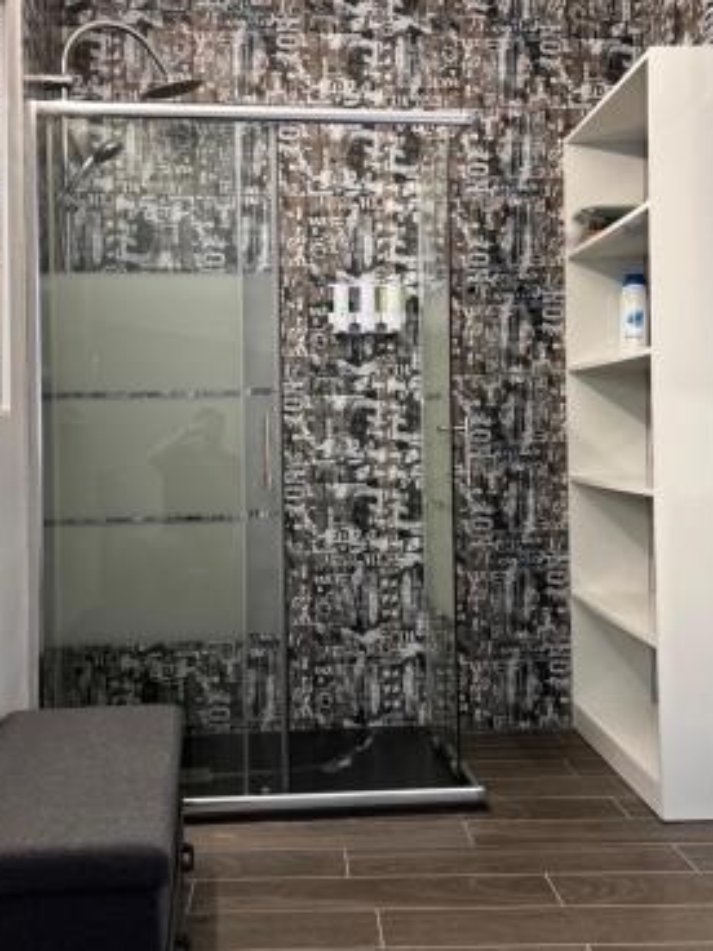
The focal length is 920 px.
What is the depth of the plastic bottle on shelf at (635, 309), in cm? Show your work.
Edges: (634, 272), (634, 347)
True size: about 23.7 cm
Size in the image = 347 - 272 = 75 px
Distance = focal length * true size / size in the image = 920 * 23.7 / 75 = 290.7 cm
